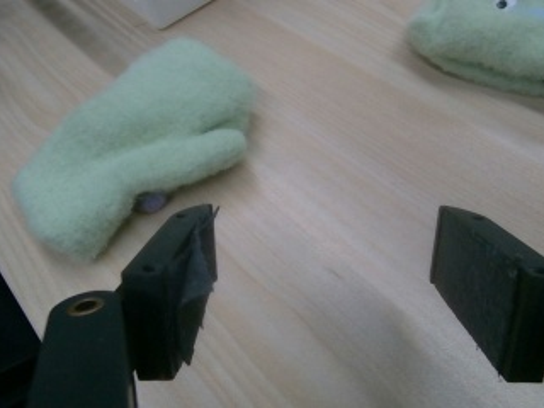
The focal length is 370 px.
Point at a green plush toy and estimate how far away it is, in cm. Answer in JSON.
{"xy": [152, 136], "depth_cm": 15.5}
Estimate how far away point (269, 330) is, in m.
0.13
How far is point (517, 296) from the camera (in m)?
0.07
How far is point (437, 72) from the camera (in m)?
0.19
